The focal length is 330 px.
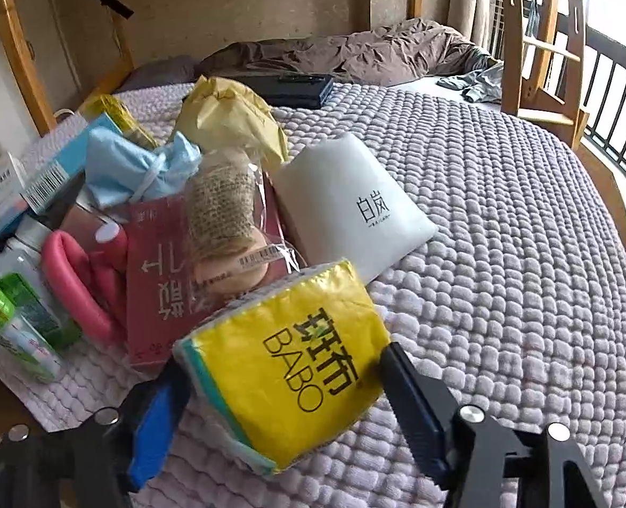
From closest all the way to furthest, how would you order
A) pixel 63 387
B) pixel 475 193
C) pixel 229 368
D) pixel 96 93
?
pixel 229 368 < pixel 63 387 < pixel 475 193 < pixel 96 93

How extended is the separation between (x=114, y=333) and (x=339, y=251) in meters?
0.117

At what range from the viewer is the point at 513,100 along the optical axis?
846 millimetres

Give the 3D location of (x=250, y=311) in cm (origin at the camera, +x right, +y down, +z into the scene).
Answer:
(-1.8, 1.6, 9.2)

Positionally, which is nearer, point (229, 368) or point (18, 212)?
point (229, 368)

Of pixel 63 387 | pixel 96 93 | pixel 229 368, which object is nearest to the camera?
pixel 229 368

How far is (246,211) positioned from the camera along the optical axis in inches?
5.30

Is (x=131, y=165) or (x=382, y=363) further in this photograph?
(x=131, y=165)

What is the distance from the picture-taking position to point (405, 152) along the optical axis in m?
0.255

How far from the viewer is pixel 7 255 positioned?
0.109m

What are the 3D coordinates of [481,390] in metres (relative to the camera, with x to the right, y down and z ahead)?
(0.078, 0.060, 0.127)

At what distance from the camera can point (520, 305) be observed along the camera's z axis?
0.509 feet

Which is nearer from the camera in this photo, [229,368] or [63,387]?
[229,368]

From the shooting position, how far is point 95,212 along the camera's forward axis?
15.0 centimetres

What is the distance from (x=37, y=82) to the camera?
2.312 ft

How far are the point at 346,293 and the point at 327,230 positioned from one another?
5.7 centimetres

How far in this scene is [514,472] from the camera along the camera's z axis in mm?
58

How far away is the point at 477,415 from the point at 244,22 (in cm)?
234.6

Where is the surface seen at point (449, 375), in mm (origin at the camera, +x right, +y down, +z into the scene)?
(63, 54, 134)

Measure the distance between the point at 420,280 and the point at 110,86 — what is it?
6.162 ft

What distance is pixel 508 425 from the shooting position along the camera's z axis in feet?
0.374

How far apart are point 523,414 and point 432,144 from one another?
22.3 cm

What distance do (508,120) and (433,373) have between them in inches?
12.42
